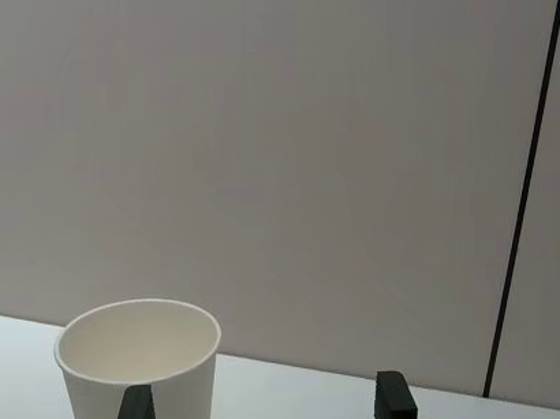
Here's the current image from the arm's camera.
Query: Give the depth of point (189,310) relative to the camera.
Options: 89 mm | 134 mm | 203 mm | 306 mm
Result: 306 mm
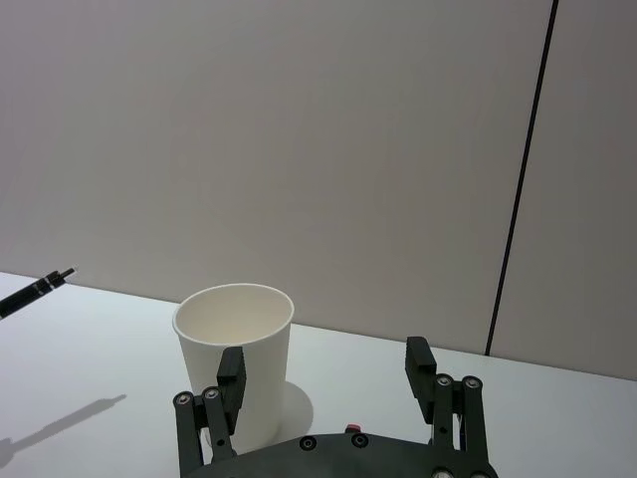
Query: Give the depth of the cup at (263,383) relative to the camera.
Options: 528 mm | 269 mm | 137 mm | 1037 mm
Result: 269 mm
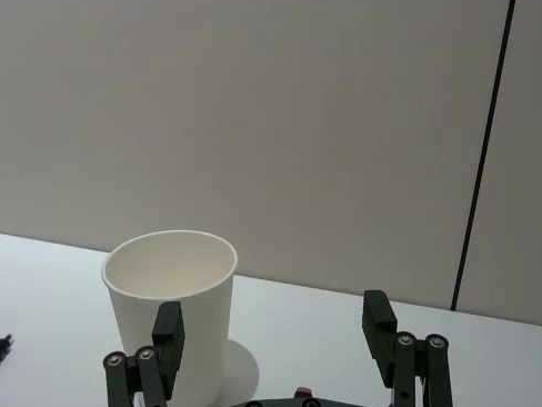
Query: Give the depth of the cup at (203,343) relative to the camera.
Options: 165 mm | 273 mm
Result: 273 mm
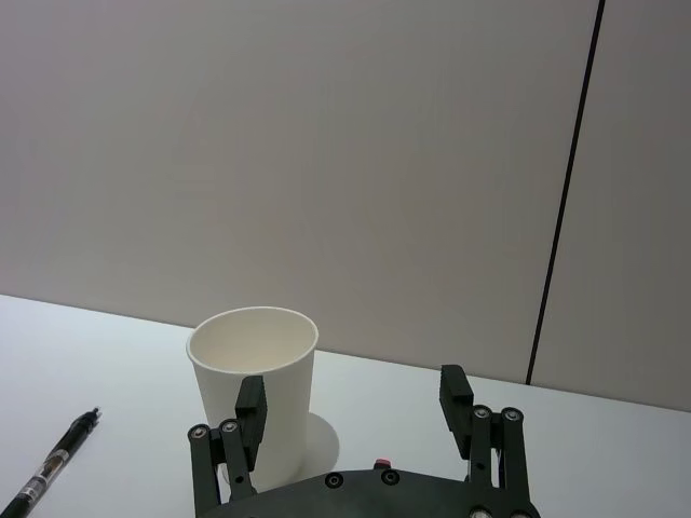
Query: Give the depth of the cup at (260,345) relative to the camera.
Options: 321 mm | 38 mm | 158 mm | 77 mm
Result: 321 mm
